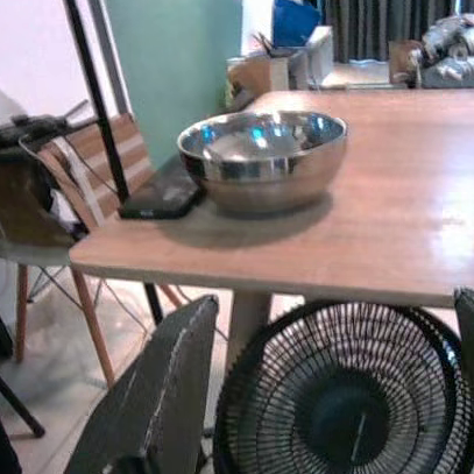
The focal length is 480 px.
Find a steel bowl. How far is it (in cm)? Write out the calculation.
Position in the image: (245, 169)
Edge pixels: (183, 162), (340, 162)
Size in the image = 340 - 183 = 157 px
Actual size: about 14.5 cm
Distance from the camera = focal length * actual size / size in the image = 480 * 14.5 / 157 = 44.3 cm
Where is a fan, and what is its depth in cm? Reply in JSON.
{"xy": [346, 429], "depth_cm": 59.5}
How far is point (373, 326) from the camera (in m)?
0.60
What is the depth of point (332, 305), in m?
0.58
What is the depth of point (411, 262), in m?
0.38
